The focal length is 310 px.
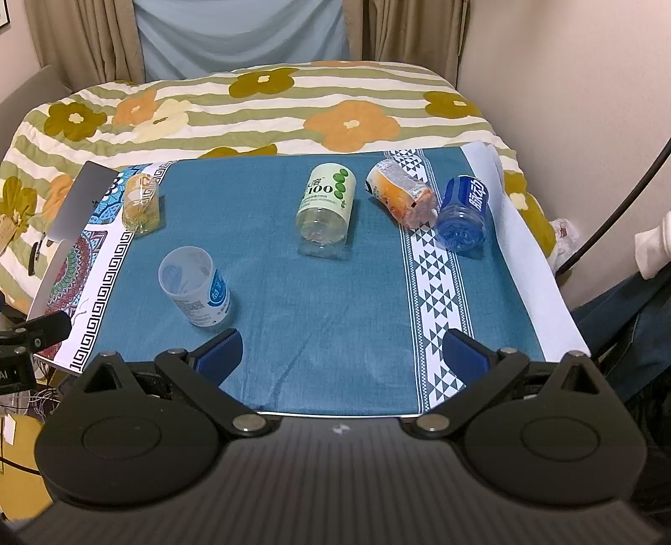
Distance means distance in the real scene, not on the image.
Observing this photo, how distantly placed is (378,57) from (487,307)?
142.9 centimetres

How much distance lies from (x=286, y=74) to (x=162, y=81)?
600mm

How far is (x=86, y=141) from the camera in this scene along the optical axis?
2.834ft

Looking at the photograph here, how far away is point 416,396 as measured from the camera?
0.920ft

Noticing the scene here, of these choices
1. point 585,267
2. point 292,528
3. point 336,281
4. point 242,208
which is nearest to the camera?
point 292,528

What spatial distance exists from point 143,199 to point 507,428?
0.461 m

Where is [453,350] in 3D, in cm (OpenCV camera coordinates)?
(4.9, 3.9, 12.4)

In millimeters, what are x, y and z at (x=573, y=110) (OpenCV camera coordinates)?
(647, -417, 611)

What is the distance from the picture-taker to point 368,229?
0.402m

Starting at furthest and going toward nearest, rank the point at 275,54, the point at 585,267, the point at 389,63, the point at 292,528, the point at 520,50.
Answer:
the point at 275,54, the point at 389,63, the point at 520,50, the point at 585,267, the point at 292,528

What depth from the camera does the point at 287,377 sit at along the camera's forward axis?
0.959ft

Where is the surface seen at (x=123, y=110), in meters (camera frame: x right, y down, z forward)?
(-0.940, -0.653, 1.005)

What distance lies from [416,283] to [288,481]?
329 millimetres

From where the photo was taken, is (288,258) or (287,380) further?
(288,258)

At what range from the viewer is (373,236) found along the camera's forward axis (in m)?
0.396

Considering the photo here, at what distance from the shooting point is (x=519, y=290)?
29.9 cm

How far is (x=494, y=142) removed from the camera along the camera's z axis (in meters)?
0.769

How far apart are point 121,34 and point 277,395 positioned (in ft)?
5.844

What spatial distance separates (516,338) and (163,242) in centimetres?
46.8

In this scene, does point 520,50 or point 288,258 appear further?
point 520,50

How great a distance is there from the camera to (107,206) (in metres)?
0.440

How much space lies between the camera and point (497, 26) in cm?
81.7
